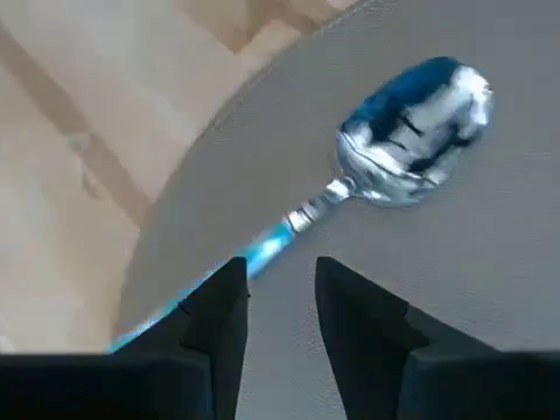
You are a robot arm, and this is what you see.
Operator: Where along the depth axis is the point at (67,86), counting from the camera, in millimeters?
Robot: 187 millimeters
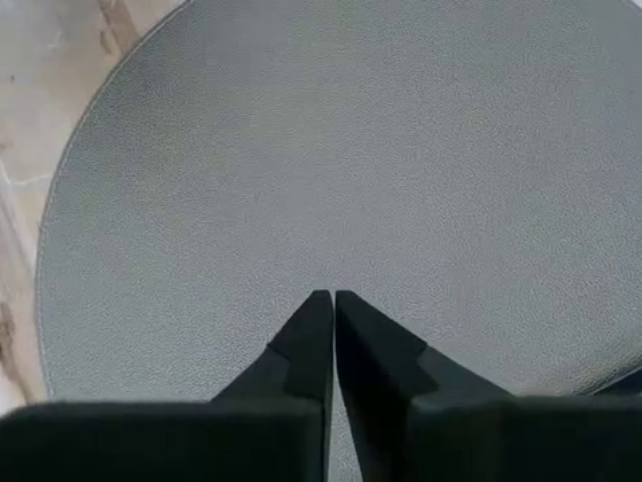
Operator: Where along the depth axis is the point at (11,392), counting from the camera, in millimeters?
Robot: 212 millimeters
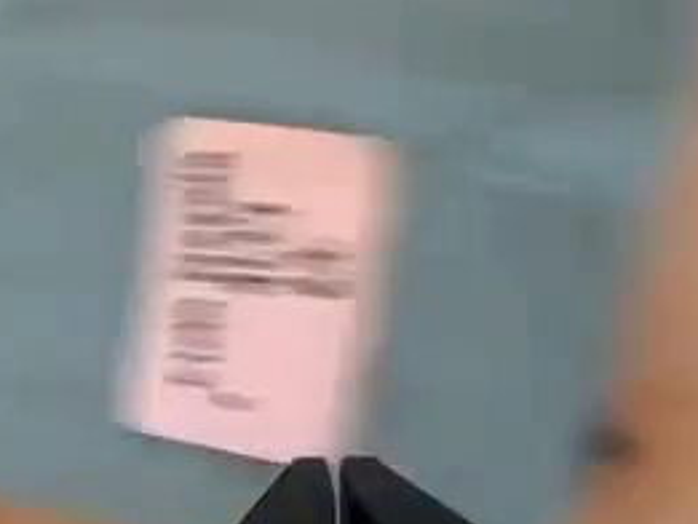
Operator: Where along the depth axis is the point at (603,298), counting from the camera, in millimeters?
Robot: 140 millimeters
